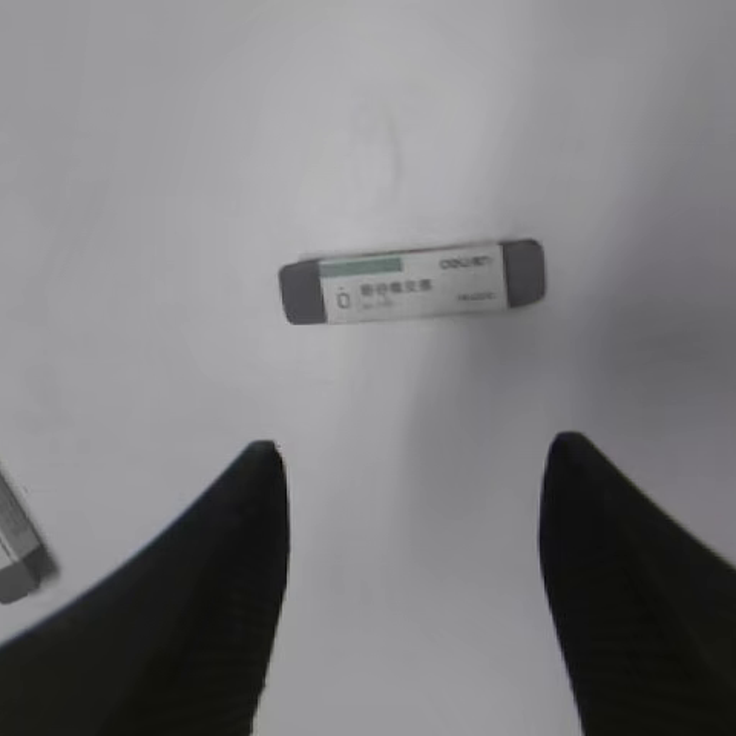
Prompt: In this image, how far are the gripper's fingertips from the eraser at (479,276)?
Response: 71 millimetres.

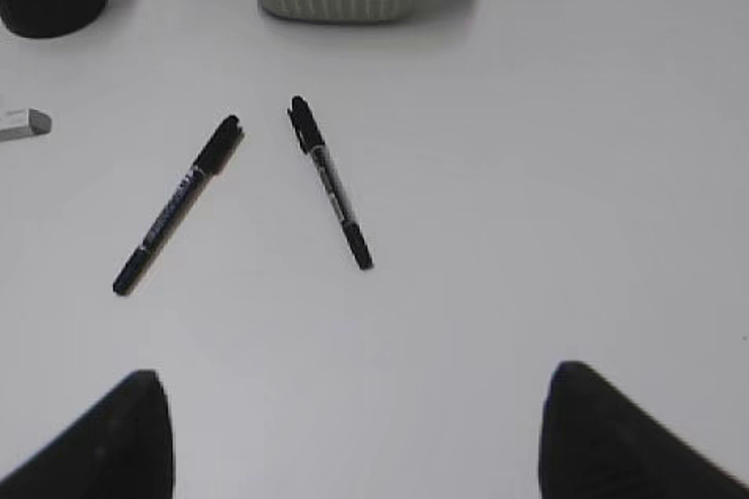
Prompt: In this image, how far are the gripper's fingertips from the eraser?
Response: 431 millimetres.

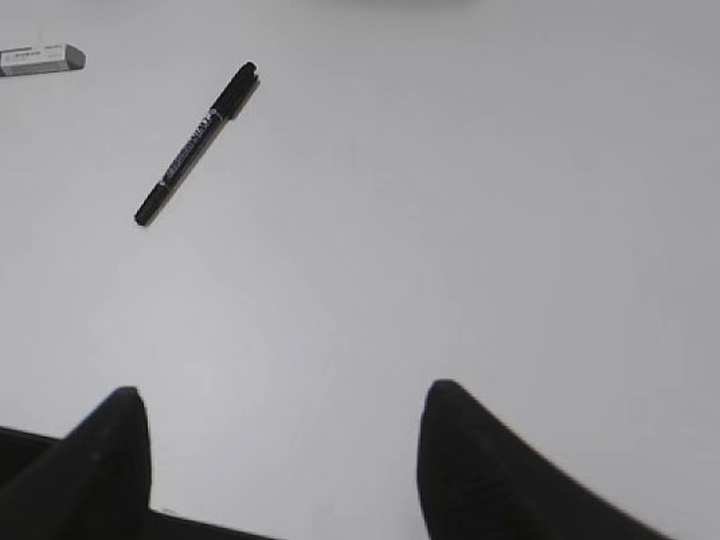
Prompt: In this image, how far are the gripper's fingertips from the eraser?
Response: 409 millimetres.

